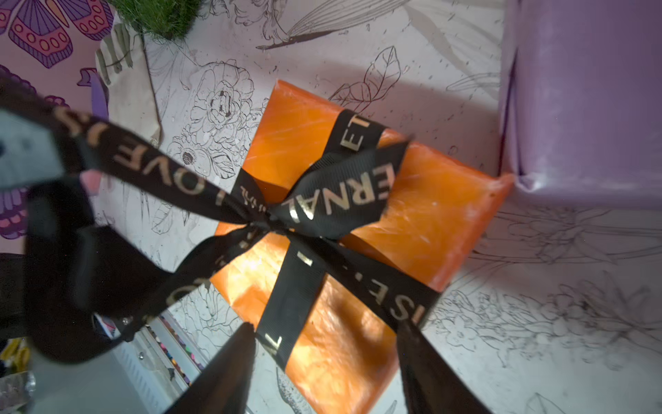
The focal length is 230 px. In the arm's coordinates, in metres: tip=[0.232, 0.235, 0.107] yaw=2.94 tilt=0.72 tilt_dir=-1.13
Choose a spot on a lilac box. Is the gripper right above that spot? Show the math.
Lilac box: at (591, 107)
Spot straight below the gripper: (346, 317)
Offset right in the picture ≈ 0.090 m
Offset up in the picture ≈ 0.080 m
Picture right, in the arm's axes = (cos(yaw), sin(yaw)) = (cos(2.94), sin(2.94)) = (-0.980, 0.200)
Picture up, in the arm's axes = (-sin(yaw), cos(yaw)) = (-0.200, -0.980)
Move = offset right × picture right + offset up × picture up = 0.090 × (-0.980, 0.200) + 0.080 × (-0.200, -0.980) = (-0.104, -0.060) m
New position = tip + move = (0.232, 0.235) + (-0.104, -0.060) = (0.128, 0.175) m
Distance to move = √((-0.104)² + (-0.060)²) = 0.120 m
Lined up (within 0.02 m)? 0.120 ≥ 0.02, so no
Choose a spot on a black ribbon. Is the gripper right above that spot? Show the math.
Black ribbon: at (332, 194)
Spot straight below the gripper: (346, 317)
Offset right in the picture ≈ 0.008 m, ignoring height (the point only appears left of the landing spot because of the viewpoint)
Offset up in the picture ≈ 0.053 m
Picture right, in the arm's axes = (cos(yaw), sin(yaw)) = (cos(2.94), sin(2.94)) = (-0.980, 0.200)
Picture up, in the arm's axes = (-sin(yaw), cos(yaw)) = (-0.200, -0.980)
Move = offset right × picture right + offset up × picture up = 0.008 × (-0.980, 0.200) + 0.053 × (-0.200, -0.980) = (-0.018, -0.050) m
New position = tip + move = (0.232, 0.235) + (-0.018, -0.050) = (0.214, 0.185) m
Distance to move = √((-0.018)² + (-0.050)²) = 0.053 m
Lined up (within 0.02 m)? 0.053 ≥ 0.02, so no
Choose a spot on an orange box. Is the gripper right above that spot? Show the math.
Orange box: at (430, 215)
Spot straight below the gripper: (346, 317)
Offset right in the picture ≈ 0.040 m
Offset up in the picture ≈ 0.046 m
Picture right, in the arm's axes = (cos(yaw), sin(yaw)) = (cos(2.94), sin(2.94)) = (-0.980, 0.200)
Picture up, in the arm's axes = (-sin(yaw), cos(yaw)) = (-0.200, -0.980)
Move = offset right × picture right + offset up × picture up = 0.040 × (-0.980, 0.200) + 0.046 × (-0.200, -0.980) = (-0.048, -0.037) m
New position = tip + move = (0.232, 0.235) + (-0.048, -0.037) = (0.184, 0.198) m
Distance to move = √((-0.048)² + (-0.037)²) = 0.061 m
Lined up (within 0.02 m)? 0.061 ≥ 0.02, so no
